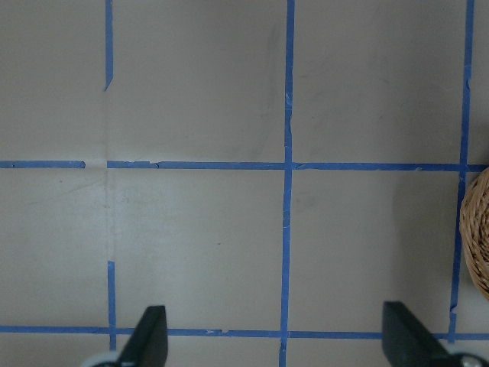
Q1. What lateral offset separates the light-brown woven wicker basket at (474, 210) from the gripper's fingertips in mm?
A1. right 253 mm

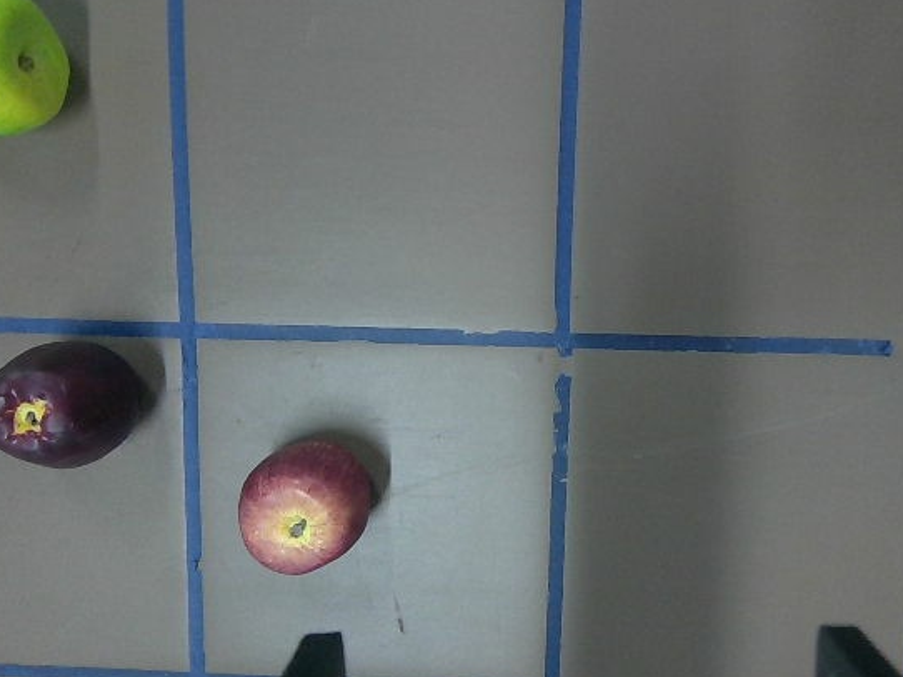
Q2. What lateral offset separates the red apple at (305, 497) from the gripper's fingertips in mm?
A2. left 136 mm

